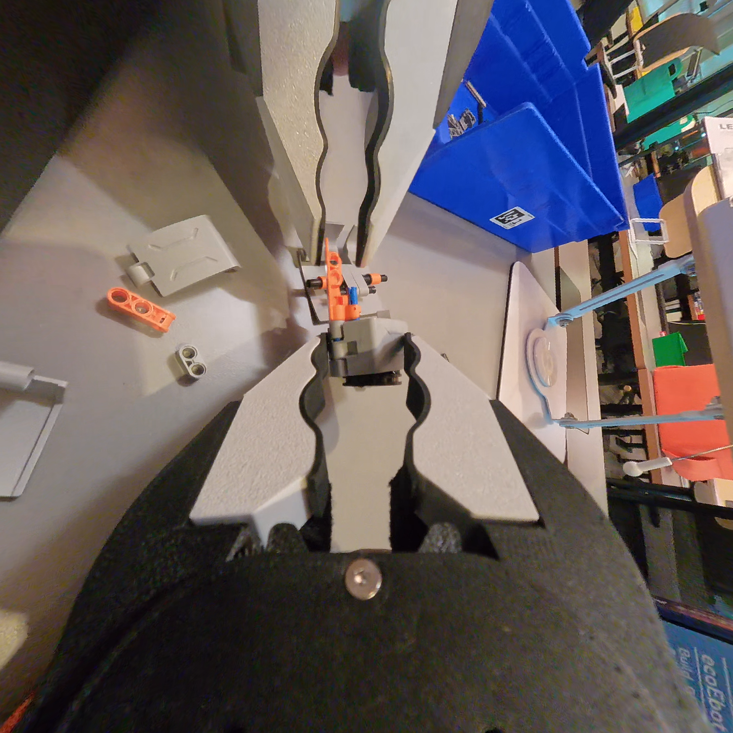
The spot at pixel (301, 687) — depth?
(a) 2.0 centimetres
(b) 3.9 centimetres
(b) 3.9 centimetres
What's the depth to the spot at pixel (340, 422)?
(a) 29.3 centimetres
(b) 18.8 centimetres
(b) 18.8 centimetres
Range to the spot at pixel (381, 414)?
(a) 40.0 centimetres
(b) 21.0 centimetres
(b) 21.0 centimetres
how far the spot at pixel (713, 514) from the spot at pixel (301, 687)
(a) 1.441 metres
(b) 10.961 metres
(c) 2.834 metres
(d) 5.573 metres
(a) 1.441 metres
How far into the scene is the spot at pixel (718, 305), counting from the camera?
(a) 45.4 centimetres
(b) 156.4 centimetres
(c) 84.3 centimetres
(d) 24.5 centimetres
(d) 24.5 centimetres
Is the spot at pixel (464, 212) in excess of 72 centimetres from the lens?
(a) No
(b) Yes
(a) No
